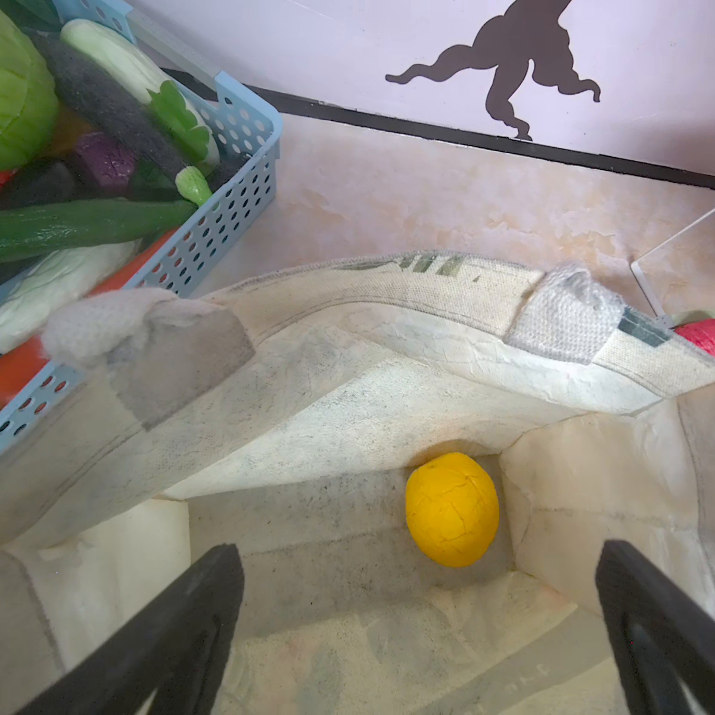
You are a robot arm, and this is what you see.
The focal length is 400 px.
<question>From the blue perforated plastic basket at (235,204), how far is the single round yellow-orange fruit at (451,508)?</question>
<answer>276 mm.</answer>
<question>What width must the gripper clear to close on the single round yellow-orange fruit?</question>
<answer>69 mm.</answer>
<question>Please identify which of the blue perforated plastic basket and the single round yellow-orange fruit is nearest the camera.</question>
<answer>The single round yellow-orange fruit.</answer>
